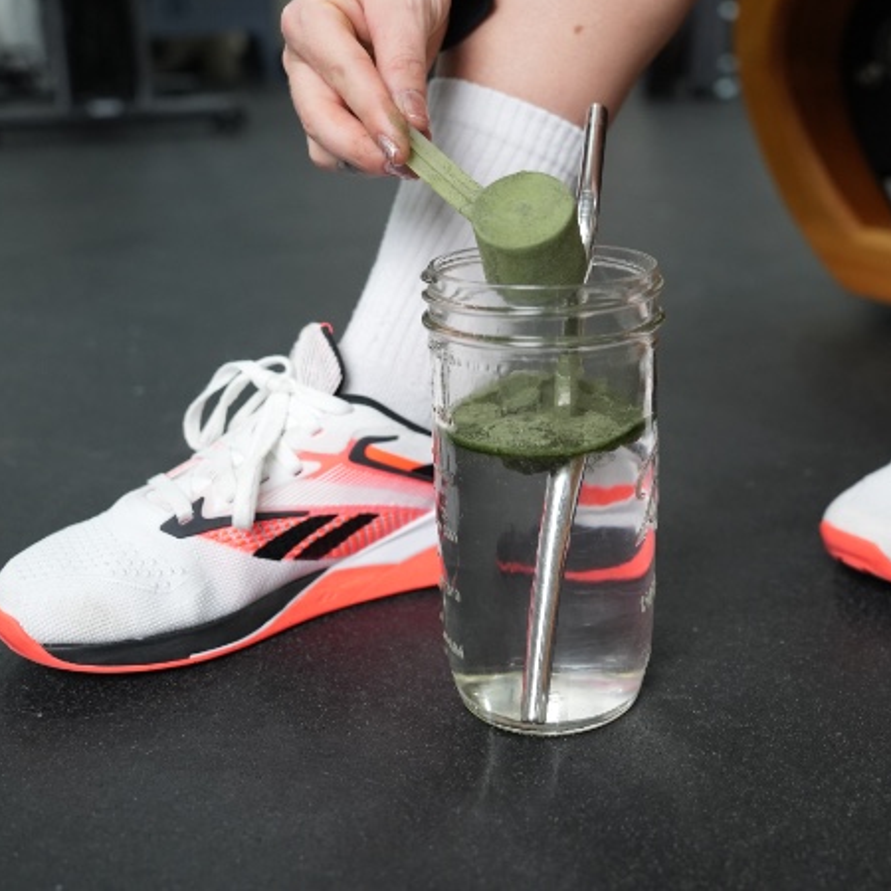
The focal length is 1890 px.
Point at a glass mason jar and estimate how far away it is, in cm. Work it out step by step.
Pixel: (543, 474)
Opposite edges: (543, 288), (551, 731)
Size in the image = √((551 - 543)² + (731 - 288)²) = 443 px
Physical size ≈ 16.0 cm
Depth = focal length × physical size / size in the image = 1890 × 16.0 / 443 = 68.3 cm
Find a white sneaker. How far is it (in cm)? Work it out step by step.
Pixel: (234, 527)
Opposite edges: (8, 646), (424, 432)
Size in the image = √((424 - 8)² + (646 - 432)²) = 468 px
Physical size ≈ 19.4 cm
Depth = focal length × physical size / size in the image = 1890 × 19.4 / 468 = 78.3 cm
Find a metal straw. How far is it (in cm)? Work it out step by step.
Pixel: (561, 478)
Opposite edges: (531, 721), (596, 103)
Size in the image = √((596 - 531)² + (721 - 103)²) = 621 px
Physical size ≈ 22.3 cm
Depth = focal length × physical size / size in the image = 1890 × 22.3 / 621 = 67.9 cm
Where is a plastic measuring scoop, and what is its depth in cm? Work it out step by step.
Pixel: (511, 220)
Opposite edges: (412, 147), (587, 274)
Size in the image = √((587 - 412)² + (274 - 147)²) = 216 px
Physical size ≈ 7.2 cm
Depth = focal length × physical size / size in the image = 1890 × 7.2 / 216 = 63.0 cm
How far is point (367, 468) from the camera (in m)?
0.798
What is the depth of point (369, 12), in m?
0.715
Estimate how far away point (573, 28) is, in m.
0.779
